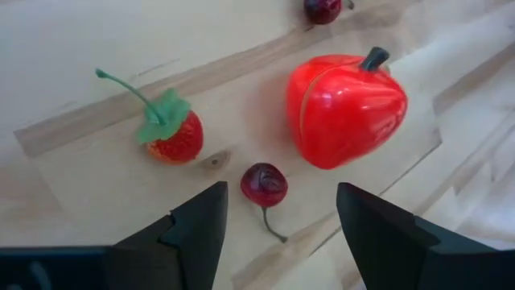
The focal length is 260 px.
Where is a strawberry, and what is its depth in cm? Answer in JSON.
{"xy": [174, 132], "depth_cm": 11.1}
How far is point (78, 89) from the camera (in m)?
0.11
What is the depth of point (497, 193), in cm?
29.0
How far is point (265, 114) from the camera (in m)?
0.15
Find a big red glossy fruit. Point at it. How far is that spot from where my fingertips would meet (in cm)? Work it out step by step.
Where the fingertips would meet: at (283, 193), depth: about 11.0 cm
Big red glossy fruit: at (344, 109), depth: about 11.5 cm
Ahead = object depth - fingertip depth = 11.5 - 11.0 = 0.5 cm
Right of the fingertips: about 2.7 cm
Down from the fingertips: about -3.6 cm
Distance = sqrt(ahead^2 + right^2 + down^2) = sqrt(0.5^2 + 2.7^2 + (-3.6)^2) = 4.5 cm
